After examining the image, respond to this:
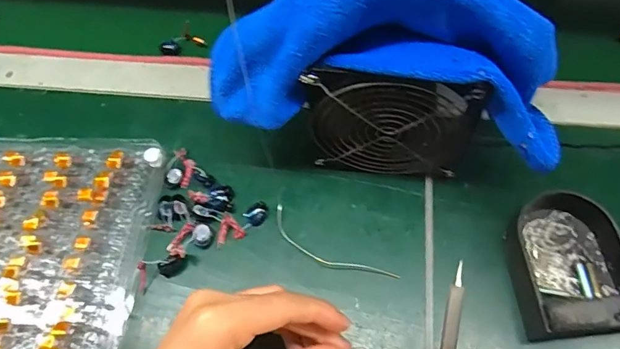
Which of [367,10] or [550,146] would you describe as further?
[550,146]

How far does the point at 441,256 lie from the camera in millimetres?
335

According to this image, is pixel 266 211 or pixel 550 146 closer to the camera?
pixel 550 146

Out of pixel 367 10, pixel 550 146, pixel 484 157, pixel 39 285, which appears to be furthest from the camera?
pixel 484 157

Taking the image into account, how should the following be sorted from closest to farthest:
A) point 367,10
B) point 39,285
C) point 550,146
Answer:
1. point 367,10
2. point 550,146
3. point 39,285

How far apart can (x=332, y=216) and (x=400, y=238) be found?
0.056 meters

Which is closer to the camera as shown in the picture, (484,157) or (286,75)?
(286,75)

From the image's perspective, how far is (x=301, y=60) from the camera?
276 millimetres

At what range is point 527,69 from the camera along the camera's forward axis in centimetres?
27.2

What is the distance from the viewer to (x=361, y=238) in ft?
1.146

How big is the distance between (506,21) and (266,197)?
0.219 meters

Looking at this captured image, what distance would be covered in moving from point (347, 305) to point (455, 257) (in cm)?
9.0

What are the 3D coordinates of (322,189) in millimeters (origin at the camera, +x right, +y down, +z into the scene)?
(11, 13, 370)

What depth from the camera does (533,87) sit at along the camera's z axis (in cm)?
28.6

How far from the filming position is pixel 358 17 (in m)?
0.252

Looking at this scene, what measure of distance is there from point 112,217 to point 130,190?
26mm

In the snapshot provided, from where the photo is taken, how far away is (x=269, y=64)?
11.48 inches

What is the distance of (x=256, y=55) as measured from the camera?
0.293 m

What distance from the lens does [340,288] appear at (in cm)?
33.3

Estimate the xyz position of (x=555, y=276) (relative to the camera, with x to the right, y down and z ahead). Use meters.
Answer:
(0.179, 0.075, 0.314)

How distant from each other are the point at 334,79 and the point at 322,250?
13.4cm

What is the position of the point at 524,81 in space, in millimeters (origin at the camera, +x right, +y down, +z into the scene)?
(138, -60, 277)

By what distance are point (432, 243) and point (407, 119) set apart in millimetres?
102
